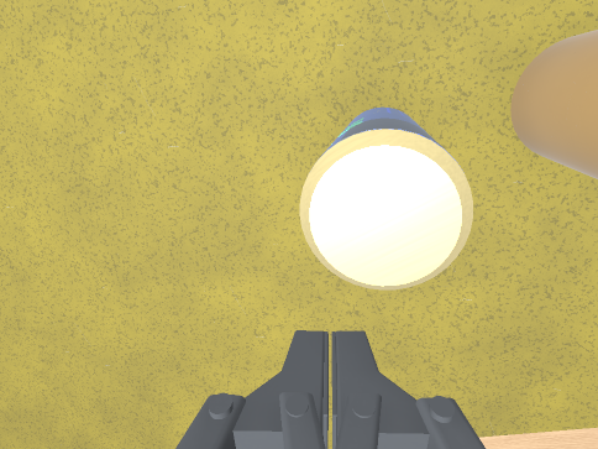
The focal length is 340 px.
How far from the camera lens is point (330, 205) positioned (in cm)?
10.3

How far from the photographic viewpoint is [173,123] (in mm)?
248

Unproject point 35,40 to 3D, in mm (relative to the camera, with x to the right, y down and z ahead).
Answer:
(-187, -132, 249)

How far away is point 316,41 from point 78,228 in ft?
0.821

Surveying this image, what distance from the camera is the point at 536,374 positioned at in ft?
0.846

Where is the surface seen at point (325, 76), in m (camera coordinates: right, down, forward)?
(0.018, -0.096, 0.213)

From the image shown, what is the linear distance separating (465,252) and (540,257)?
0.161 feet

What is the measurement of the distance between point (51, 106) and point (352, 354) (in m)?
0.297

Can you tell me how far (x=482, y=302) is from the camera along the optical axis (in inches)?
9.68

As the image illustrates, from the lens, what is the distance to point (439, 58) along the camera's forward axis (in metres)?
0.194

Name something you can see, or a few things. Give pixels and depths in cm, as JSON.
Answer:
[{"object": "can", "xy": [386, 203], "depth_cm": 9.8}]

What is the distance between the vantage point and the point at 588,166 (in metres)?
0.135

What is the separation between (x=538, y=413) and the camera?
27.1 centimetres

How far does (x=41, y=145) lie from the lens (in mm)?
281
